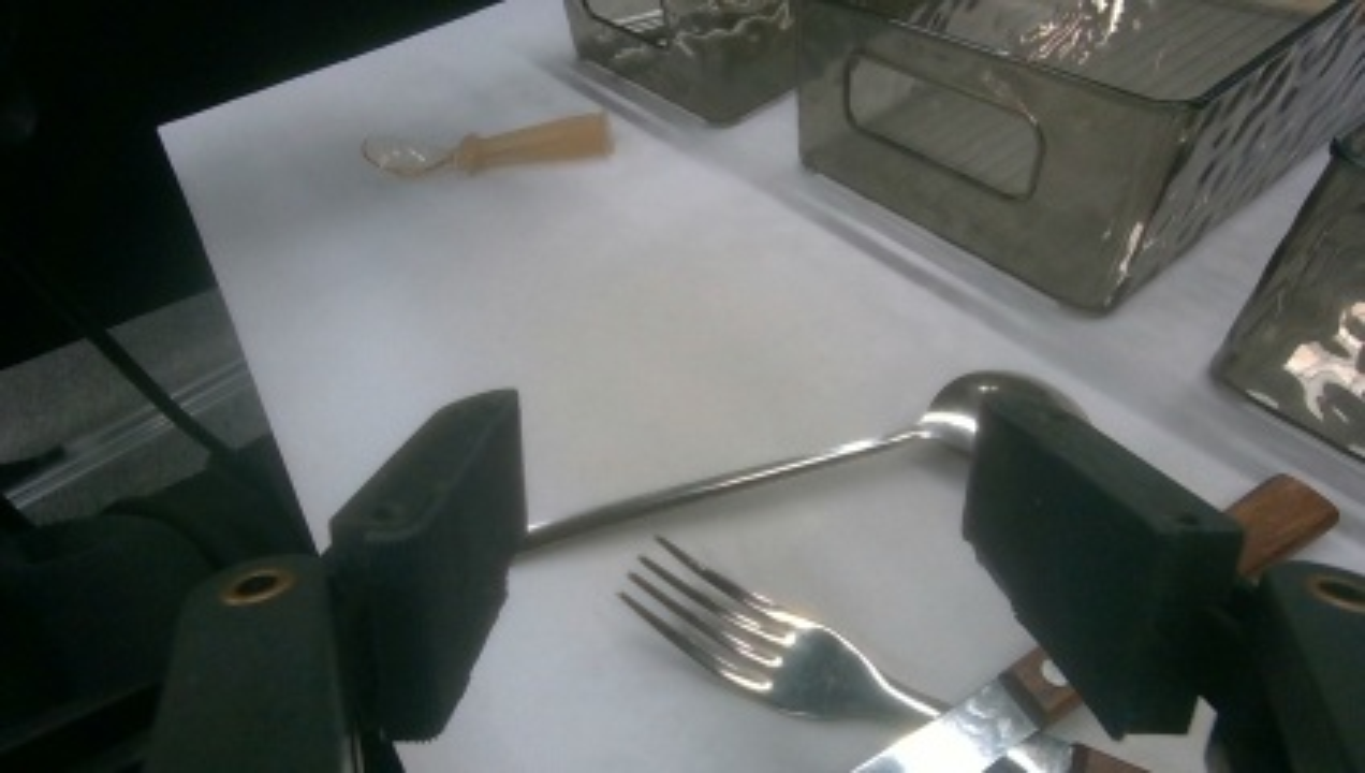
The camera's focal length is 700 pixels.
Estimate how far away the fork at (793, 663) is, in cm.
17.6
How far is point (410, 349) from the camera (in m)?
0.274
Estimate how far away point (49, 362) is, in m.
1.323
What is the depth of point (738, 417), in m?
0.229
